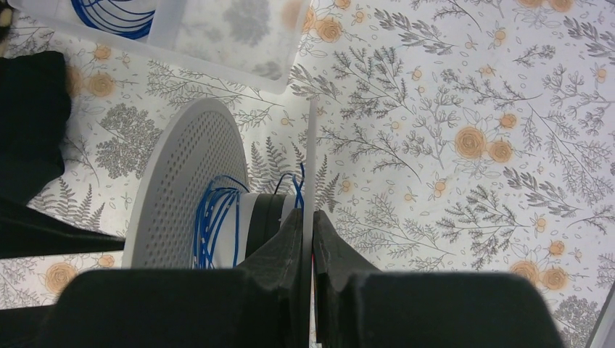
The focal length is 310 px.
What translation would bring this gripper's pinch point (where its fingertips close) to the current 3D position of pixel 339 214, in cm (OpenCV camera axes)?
(3.7, 2.7, 23.6)

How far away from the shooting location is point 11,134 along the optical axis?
341 mm

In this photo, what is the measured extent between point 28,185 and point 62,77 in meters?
0.13

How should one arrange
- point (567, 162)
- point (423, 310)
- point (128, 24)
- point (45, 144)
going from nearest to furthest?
1. point (423, 310)
2. point (45, 144)
3. point (128, 24)
4. point (567, 162)

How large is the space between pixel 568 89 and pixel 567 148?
75mm

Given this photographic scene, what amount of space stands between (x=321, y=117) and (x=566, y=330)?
41.4 cm

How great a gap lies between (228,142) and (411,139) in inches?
9.99

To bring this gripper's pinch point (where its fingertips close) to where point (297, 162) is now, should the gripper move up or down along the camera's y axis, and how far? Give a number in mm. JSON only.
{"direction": "up", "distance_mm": 36}

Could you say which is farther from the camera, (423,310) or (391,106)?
(391,106)

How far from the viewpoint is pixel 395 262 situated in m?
0.39

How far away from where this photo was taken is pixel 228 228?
172 mm

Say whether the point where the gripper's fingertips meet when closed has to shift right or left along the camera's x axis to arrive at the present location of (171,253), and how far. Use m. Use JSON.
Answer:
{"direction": "left", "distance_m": 0.062}

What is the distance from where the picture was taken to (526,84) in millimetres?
389

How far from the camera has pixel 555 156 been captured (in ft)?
1.29

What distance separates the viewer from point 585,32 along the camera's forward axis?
1.281ft

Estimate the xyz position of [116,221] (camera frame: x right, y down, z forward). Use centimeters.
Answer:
(-23.6, 5.3, 37.8)

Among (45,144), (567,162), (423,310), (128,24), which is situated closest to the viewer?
(423,310)

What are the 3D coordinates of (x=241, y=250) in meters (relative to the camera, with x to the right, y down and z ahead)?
(-0.037, 0.039, 0.168)

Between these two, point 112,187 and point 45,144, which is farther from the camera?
point 112,187

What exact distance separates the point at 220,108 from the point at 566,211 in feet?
1.44

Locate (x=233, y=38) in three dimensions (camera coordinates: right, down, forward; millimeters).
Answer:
(-93, -168, 377)

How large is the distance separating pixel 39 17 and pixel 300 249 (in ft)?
1.50

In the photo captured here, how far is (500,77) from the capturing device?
38.8cm

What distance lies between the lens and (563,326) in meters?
0.40

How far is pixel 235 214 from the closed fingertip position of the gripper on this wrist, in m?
0.05

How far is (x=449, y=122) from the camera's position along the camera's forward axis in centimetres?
38.7
